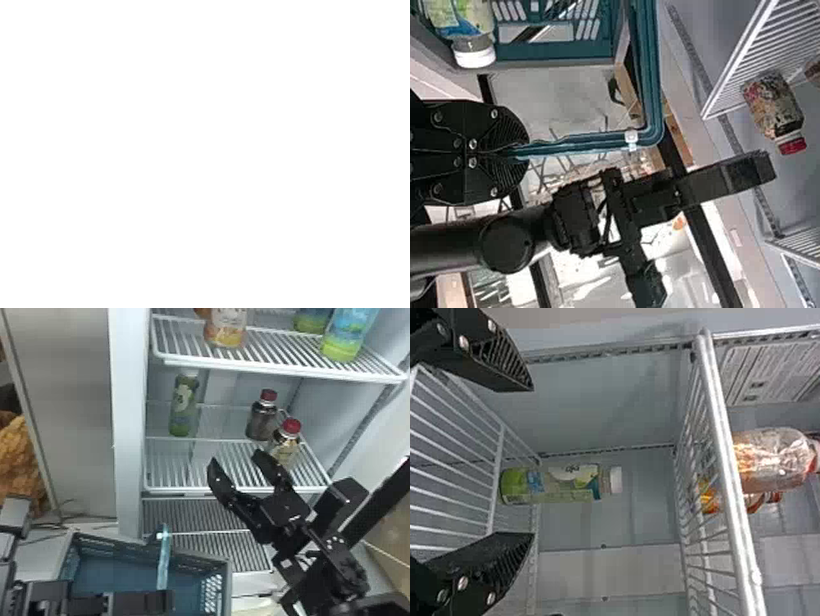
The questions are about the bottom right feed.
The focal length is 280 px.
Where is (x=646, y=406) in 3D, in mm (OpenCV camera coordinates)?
(48, -84, 417)

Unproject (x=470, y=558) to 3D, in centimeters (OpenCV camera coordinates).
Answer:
(-7.0, 4.7, 14.0)

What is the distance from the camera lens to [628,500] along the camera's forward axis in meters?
0.57

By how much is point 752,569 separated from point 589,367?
26.6cm

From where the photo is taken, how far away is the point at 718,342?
29.3 centimetres

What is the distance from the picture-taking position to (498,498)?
0.41 m

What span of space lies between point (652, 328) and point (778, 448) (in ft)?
0.56

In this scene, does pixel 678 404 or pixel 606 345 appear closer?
pixel 606 345

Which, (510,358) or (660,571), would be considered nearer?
(510,358)

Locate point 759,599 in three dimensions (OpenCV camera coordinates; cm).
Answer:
(9.5, 9.1, 17.7)

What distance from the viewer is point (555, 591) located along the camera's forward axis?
1.668 ft

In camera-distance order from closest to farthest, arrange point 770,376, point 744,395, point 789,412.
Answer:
1. point 770,376
2. point 744,395
3. point 789,412

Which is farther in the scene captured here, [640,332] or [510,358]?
[640,332]

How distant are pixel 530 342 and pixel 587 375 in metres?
0.08

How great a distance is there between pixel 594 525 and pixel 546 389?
295 millimetres

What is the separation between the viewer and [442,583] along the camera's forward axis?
112 mm

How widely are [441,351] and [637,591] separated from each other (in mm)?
477

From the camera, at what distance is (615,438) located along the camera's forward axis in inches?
20.48

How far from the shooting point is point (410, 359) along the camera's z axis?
0.11m

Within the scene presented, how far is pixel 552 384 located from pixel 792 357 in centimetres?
29.7

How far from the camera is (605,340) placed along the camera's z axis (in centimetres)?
29.6

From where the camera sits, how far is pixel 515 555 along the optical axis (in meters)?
0.16

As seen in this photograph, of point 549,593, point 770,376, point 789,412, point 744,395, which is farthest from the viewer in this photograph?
point 549,593
